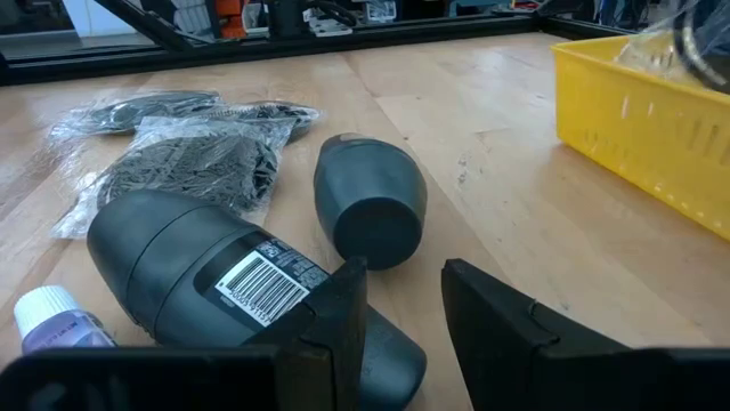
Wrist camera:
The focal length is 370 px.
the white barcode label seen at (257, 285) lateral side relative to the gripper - left
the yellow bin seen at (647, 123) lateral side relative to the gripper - right
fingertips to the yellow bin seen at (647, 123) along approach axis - 6.9 centimeters
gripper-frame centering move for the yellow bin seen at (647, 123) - 11.3 centimeters to the right; 3.3 centimeters up
